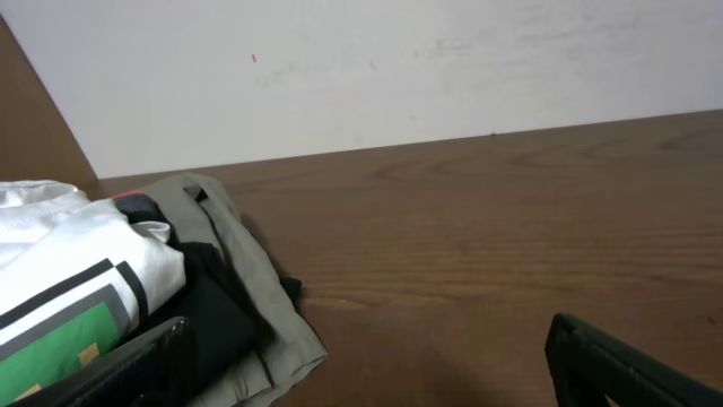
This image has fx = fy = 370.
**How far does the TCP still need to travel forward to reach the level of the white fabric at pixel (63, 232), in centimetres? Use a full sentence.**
The white fabric at pixel (63, 232) lies ahead of the gripper tips, along the gripper axis, by 12.1 cm.

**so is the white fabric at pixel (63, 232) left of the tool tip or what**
Yes

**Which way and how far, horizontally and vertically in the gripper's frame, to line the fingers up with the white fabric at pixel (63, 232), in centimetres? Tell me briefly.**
Go 18.3 cm left and 4.1 cm down.

